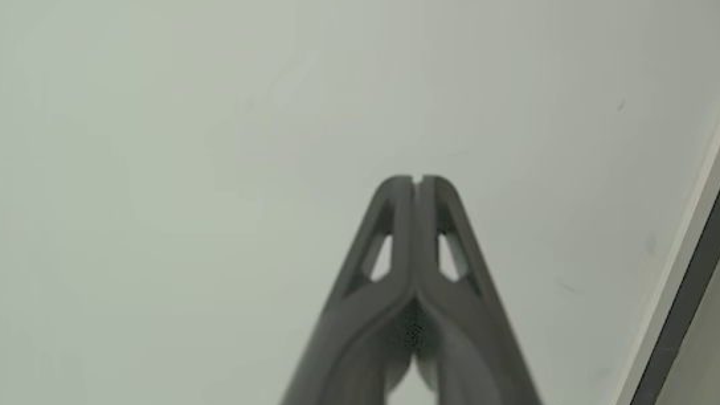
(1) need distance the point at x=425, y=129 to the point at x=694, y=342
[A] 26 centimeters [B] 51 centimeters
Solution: [B] 51 centimeters
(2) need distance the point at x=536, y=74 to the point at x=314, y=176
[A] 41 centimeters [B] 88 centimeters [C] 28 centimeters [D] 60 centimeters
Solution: [C] 28 centimeters
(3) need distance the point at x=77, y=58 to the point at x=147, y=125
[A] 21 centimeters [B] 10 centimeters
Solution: [B] 10 centimeters
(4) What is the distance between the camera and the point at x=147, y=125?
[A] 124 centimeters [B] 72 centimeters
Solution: [B] 72 centimeters
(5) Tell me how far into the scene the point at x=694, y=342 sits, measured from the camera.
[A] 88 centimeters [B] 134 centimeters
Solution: [A] 88 centimeters
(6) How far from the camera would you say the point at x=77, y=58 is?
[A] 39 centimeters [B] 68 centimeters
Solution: [B] 68 centimeters
